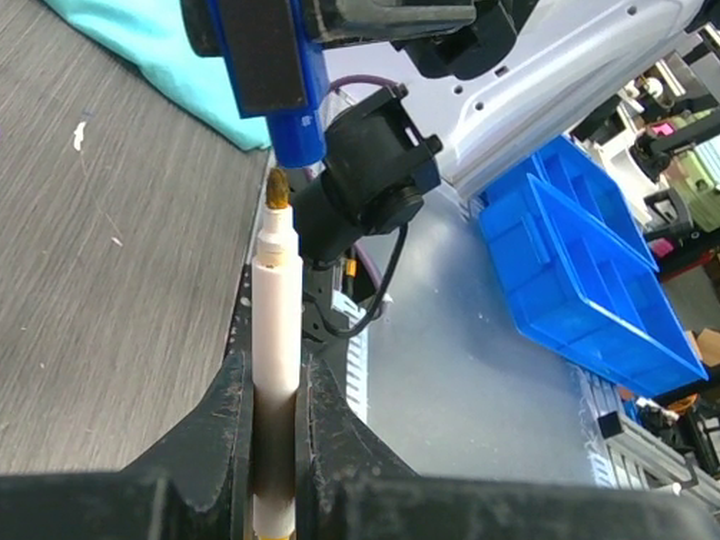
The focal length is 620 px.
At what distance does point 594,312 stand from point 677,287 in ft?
15.32

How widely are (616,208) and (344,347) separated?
0.78 metres

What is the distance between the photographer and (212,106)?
0.54 metres

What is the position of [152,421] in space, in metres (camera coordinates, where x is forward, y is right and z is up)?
(0.345, -0.121, -0.089)

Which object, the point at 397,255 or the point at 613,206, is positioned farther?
the point at 613,206

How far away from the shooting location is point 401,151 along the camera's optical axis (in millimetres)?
446

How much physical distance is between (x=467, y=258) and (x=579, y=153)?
41.1cm

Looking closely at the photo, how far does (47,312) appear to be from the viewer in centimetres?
33.3

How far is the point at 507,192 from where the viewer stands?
0.85 m

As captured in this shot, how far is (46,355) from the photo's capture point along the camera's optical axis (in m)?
0.32

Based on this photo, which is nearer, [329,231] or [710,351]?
[329,231]

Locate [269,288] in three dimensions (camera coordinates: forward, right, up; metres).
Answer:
(0.105, -0.016, -0.003)

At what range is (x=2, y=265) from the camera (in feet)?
1.08

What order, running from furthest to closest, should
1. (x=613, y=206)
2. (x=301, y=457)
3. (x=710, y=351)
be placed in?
(x=710, y=351), (x=613, y=206), (x=301, y=457)

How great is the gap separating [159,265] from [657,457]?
0.67 metres

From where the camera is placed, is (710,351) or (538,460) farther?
(710,351)

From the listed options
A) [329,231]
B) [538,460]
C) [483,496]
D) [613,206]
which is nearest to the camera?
[483,496]

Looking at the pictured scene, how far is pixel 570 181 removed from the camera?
110.1 cm

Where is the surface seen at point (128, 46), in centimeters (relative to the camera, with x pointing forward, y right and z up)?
(49.8, -19.2, 18.5)

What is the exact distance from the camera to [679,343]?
90.0 centimetres

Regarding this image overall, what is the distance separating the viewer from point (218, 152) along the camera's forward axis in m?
0.54

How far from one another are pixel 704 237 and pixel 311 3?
500.6 centimetres

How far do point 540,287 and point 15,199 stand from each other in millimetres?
565
